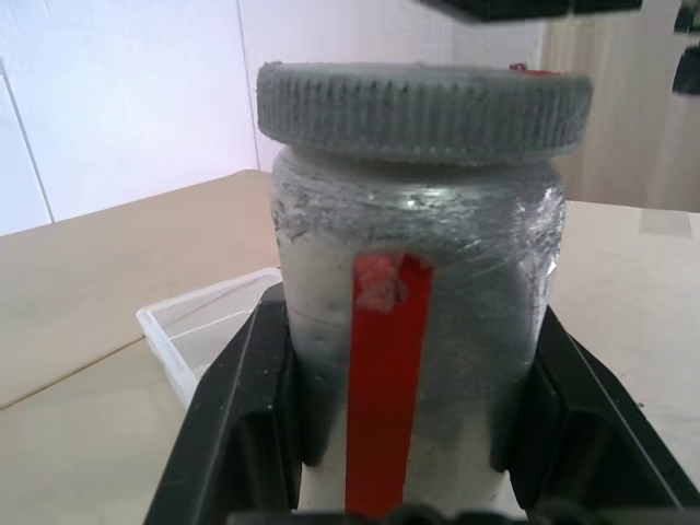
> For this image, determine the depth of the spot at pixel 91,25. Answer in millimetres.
612 mm
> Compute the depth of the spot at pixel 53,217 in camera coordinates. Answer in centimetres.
61.7 cm
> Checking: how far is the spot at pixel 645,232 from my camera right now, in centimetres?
45.9 cm
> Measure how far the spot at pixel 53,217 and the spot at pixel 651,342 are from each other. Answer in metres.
0.727 m
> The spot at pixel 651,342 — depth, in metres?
0.274 m
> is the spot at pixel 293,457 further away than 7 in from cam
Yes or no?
No
